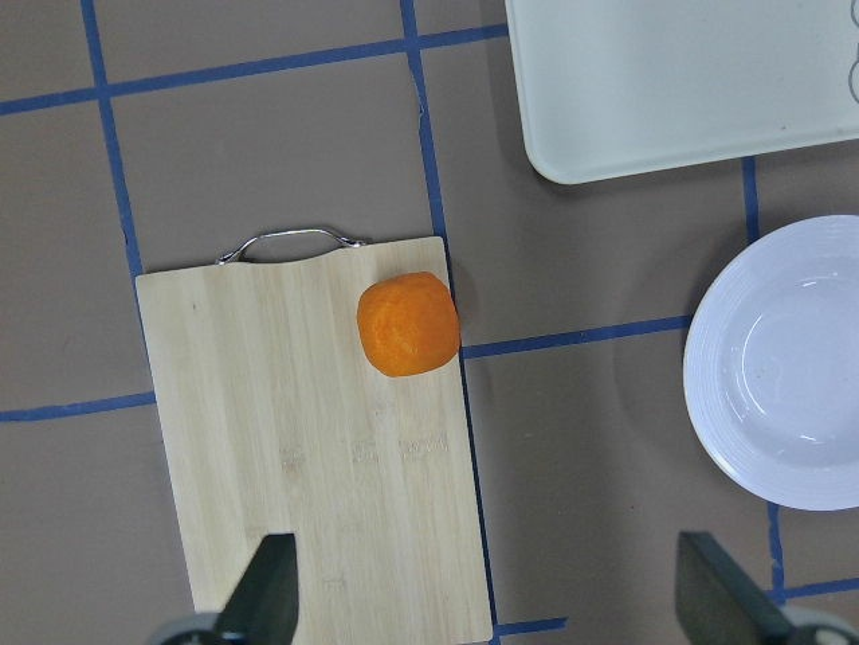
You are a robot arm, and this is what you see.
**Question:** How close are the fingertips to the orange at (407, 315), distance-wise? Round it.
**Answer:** Around 26 centimeters.

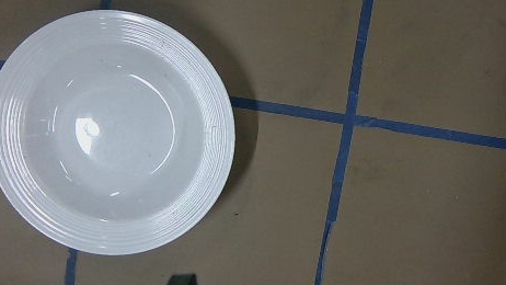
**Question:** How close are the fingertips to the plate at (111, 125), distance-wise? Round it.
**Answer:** Around 38 centimeters.

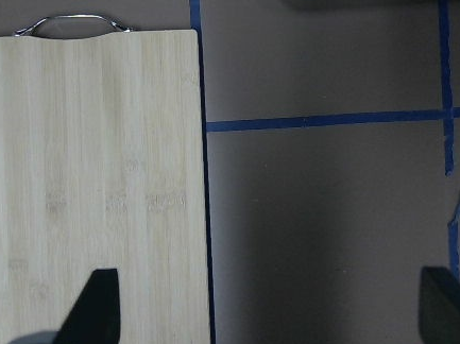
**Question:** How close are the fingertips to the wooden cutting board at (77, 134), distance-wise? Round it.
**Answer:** Around 34 centimeters.

